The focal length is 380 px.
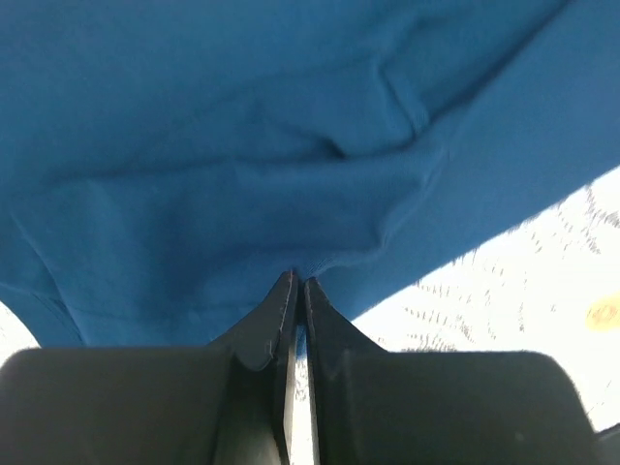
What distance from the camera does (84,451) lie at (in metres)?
0.028

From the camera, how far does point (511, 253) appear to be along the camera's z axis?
219 millimetres

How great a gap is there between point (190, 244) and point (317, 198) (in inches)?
2.59

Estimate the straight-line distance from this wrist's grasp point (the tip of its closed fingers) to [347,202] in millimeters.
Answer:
52

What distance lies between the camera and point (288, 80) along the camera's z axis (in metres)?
0.168

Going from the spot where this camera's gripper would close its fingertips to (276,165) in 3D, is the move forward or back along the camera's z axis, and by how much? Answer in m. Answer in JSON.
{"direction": "forward", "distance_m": 0.029}

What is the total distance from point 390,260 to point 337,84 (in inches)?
3.59

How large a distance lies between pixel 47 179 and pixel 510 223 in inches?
9.18

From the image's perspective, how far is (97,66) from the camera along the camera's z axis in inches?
6.22

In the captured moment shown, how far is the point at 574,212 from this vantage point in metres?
0.210

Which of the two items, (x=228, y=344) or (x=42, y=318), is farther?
(x=42, y=318)

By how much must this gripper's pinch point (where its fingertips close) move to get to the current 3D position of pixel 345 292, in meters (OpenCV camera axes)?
(0.025, 0.012, 0.056)

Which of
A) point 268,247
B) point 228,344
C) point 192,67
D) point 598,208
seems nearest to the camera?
point 228,344

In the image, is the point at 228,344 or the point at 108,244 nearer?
the point at 228,344

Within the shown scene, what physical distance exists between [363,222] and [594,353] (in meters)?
0.205

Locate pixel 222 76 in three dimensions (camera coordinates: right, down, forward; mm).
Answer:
(-35, -69, 163)

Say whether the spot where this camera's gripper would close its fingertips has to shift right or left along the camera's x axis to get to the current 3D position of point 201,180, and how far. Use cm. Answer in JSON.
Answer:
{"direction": "left", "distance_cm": 4.5}

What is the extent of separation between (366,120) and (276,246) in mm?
73

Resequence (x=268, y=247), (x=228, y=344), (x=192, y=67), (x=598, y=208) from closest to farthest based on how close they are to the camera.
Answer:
(x=228, y=344) → (x=192, y=67) → (x=268, y=247) → (x=598, y=208)

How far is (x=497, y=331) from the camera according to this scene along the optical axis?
0.243m

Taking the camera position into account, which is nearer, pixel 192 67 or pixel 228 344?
pixel 228 344

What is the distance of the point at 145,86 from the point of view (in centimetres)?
16.3

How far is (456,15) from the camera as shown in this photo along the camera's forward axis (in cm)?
16.2

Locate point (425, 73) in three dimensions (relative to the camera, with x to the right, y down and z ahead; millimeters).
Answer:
(56, -74, 171)

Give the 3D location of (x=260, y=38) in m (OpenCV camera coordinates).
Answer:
(-0.018, -0.083, 0.158)

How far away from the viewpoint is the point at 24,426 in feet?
0.096

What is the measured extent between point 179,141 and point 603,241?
241mm
